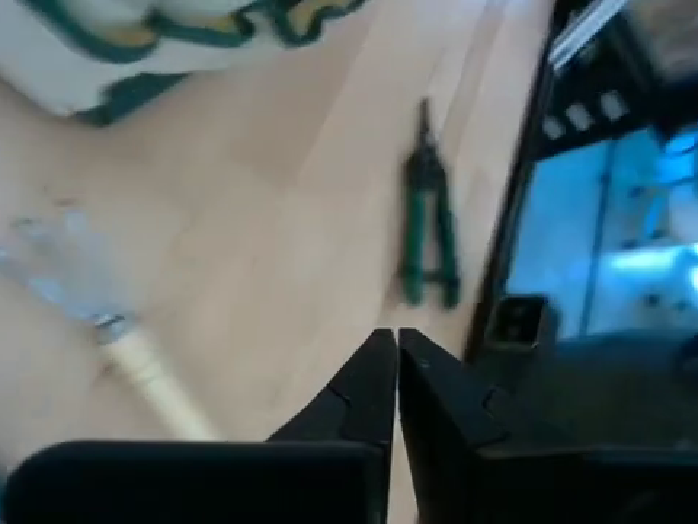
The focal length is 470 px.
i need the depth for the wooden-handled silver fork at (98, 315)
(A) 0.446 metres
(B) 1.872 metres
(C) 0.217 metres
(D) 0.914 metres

C

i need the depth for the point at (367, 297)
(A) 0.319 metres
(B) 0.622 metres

A

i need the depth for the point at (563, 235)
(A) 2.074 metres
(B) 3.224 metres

A

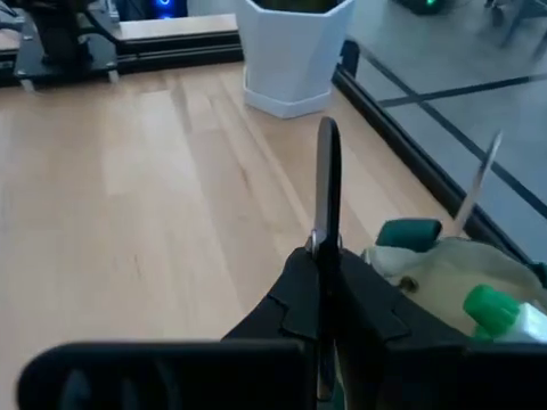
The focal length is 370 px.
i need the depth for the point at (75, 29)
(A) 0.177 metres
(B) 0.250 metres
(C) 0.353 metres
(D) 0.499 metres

D

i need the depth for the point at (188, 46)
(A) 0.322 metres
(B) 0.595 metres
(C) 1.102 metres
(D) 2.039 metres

B

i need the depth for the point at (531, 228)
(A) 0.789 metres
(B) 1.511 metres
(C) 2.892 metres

B

